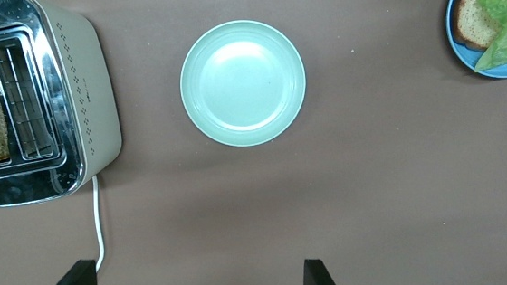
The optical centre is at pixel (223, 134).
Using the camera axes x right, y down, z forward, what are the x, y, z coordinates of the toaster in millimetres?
(-211, -94, 393)
